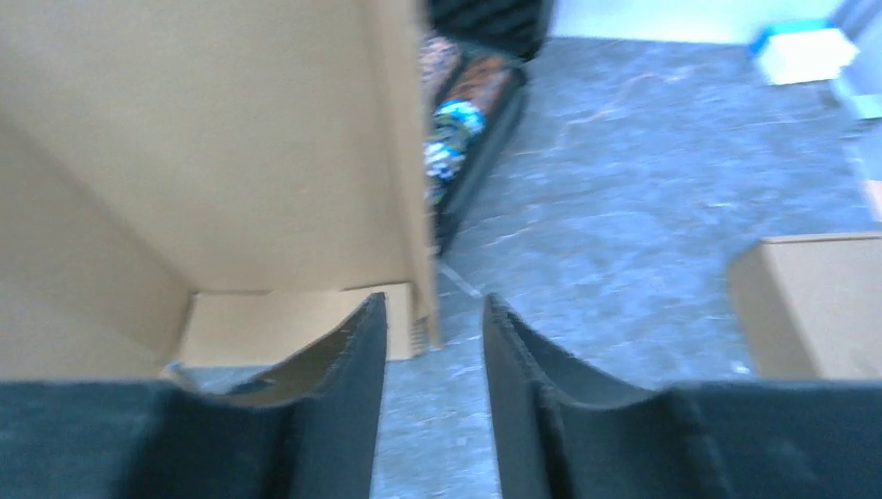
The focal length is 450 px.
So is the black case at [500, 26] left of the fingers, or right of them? For alignment with the black case at [500, 26], the direction of travel is right.
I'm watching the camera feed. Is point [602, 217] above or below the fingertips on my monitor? In the image, point [602, 217] is above the fingertips.
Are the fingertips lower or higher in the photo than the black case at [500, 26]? The fingertips are lower in the photo.
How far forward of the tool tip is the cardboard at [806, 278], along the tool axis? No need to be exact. Ignoring sideways offset, the cardboard at [806, 278] is ahead of the fingertips along the tool axis by 100 mm.
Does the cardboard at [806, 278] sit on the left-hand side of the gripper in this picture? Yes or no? No
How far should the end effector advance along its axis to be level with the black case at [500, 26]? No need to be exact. Along the gripper's pointing direction, the black case at [500, 26] lies ahead of the fingertips by 341 mm.
